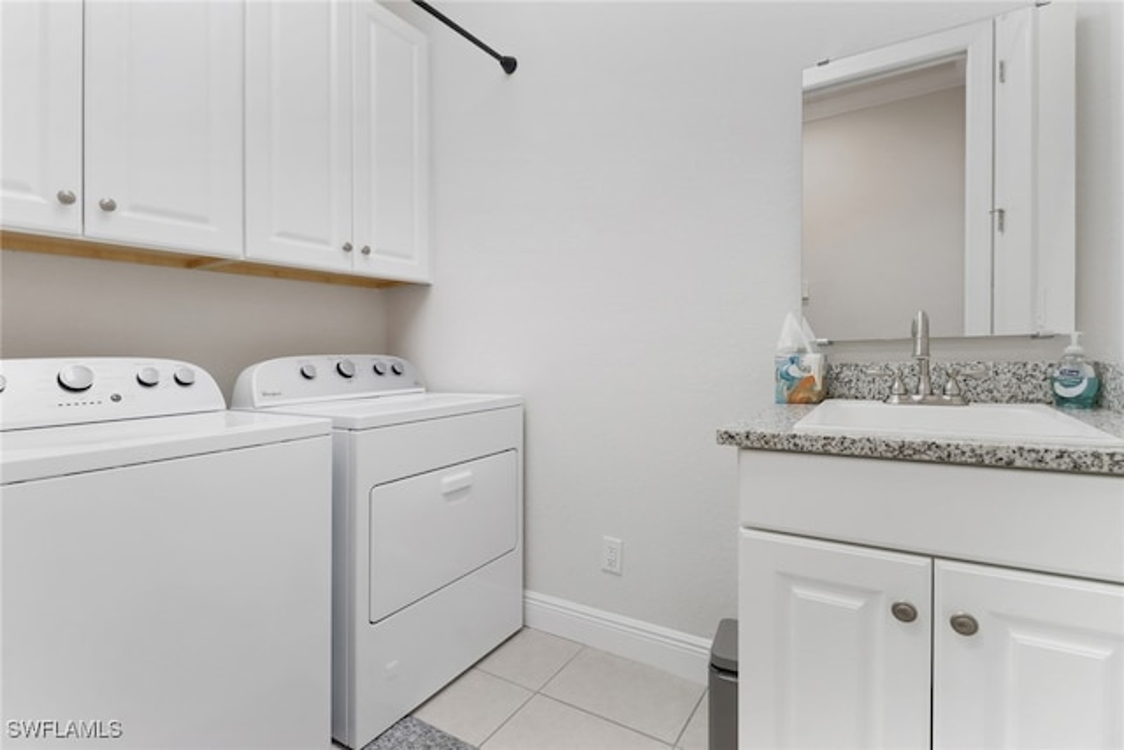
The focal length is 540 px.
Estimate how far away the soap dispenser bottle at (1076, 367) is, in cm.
119.2
